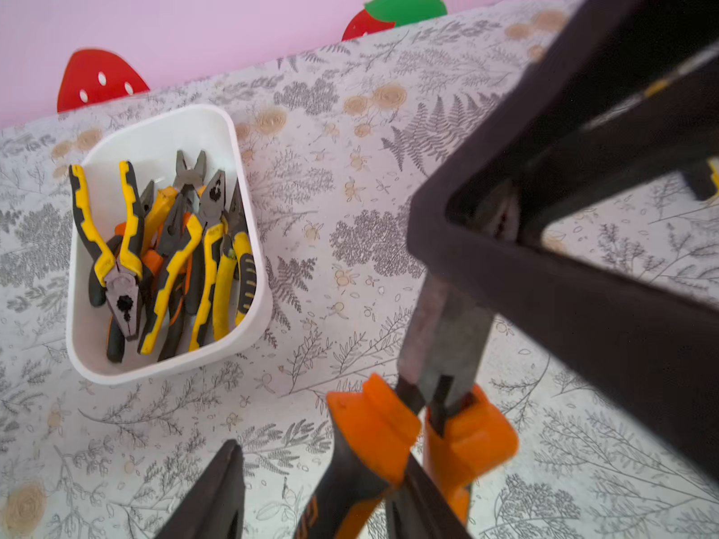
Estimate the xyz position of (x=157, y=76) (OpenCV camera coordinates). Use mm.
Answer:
(-285, -255, 400)

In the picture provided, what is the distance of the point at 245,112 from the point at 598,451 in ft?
1.463

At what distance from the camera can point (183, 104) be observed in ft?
1.236

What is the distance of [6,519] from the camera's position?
20.3cm

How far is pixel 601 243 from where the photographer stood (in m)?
0.282

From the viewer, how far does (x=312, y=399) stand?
23.4cm

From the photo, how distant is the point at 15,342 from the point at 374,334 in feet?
1.193

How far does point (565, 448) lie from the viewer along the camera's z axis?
0.225 meters

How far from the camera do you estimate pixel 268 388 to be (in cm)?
23.7

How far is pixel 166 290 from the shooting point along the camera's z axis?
0.239m

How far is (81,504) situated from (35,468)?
0.057 meters

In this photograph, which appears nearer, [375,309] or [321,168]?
[375,309]

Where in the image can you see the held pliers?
(372, 432)

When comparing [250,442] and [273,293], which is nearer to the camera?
[250,442]

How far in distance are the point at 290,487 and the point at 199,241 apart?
20.6 centimetres

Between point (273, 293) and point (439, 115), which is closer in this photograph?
point (273, 293)

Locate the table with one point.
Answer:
(367, 139)

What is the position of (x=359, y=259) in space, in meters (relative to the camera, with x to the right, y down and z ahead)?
(-0.002, -0.008, 0.276)

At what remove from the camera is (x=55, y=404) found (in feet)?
0.790
